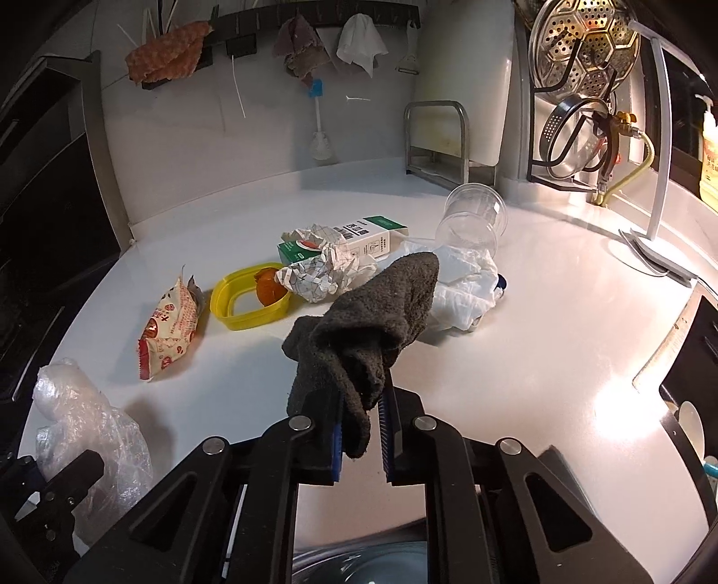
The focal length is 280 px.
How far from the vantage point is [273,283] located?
212 millimetres

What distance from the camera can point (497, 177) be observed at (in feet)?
1.341

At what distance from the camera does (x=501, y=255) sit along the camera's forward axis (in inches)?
10.41

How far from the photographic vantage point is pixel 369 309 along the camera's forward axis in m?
0.095

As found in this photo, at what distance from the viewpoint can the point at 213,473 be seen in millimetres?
54

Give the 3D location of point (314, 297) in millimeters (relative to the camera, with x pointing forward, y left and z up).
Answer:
(206, 34, 7)

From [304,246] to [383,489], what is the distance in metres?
0.210

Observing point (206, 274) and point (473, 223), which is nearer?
point (473, 223)

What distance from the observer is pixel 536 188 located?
0.385 metres

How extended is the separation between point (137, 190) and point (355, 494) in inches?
26.51

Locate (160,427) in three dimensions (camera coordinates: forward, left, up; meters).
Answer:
(0.135, 0.132, -0.080)

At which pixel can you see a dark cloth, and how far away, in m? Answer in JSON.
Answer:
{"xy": [364, 333], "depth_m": 0.096}

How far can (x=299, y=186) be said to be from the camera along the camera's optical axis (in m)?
0.539

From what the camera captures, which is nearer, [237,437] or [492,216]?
[237,437]

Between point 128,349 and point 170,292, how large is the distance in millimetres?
76

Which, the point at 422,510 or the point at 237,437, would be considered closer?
the point at 422,510

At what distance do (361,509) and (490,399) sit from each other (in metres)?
0.093

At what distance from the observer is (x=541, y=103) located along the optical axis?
285 mm
